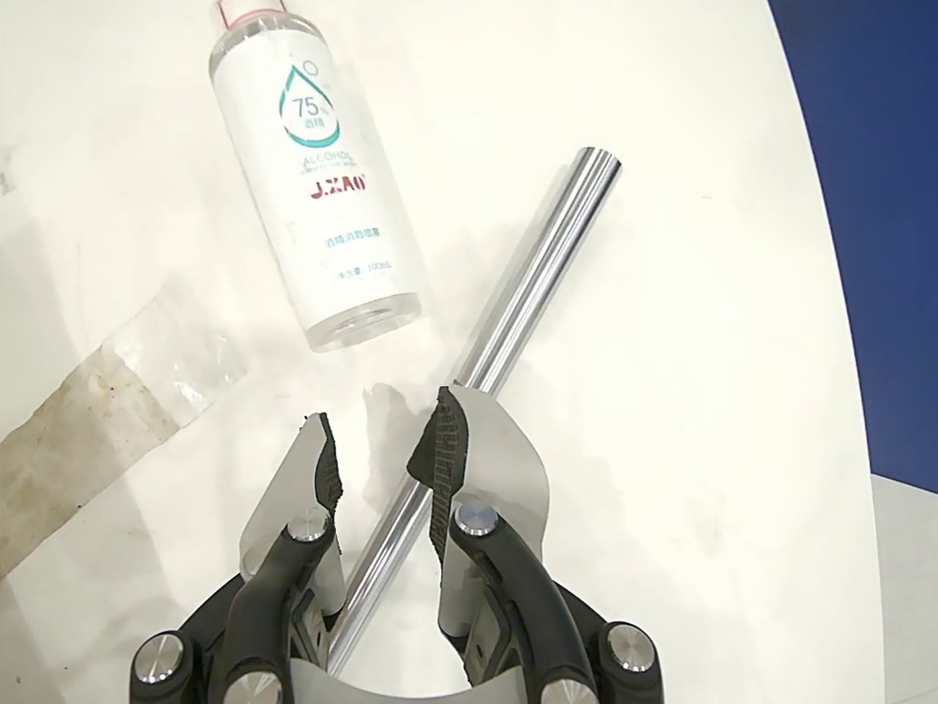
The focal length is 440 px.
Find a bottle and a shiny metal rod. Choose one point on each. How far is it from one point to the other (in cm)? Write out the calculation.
Bottle: at (320, 183), depth ≈ 12.5 cm
Shiny metal rod: at (507, 327), depth ≈ 15.3 cm
Difference in the image plane ≈ 6.9 cm
Depth difference = 15.3 - 12.5 = 2.8 cm
Distance = √(difference in the image plane² + depth difference²) = √(6.9² + 2.8²) = 7.4 cm
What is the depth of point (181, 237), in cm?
17.0
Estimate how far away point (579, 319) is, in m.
0.158
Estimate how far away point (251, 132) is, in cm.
12.4
